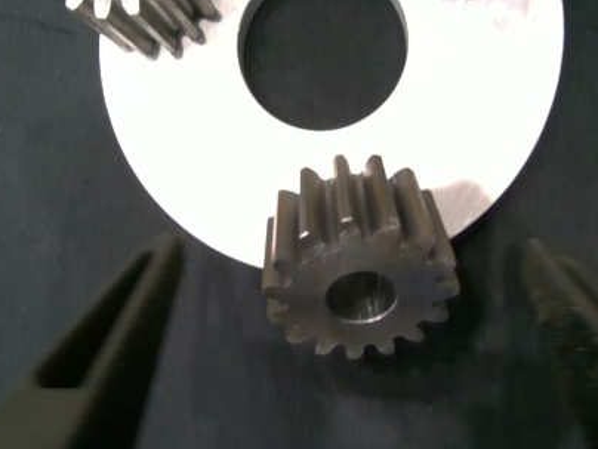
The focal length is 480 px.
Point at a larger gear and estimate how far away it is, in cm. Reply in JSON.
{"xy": [367, 297], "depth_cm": 11.5}
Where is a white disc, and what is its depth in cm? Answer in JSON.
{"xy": [213, 153], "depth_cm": 14.6}
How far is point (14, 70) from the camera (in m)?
0.16
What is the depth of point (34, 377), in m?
0.08
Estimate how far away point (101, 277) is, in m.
0.16
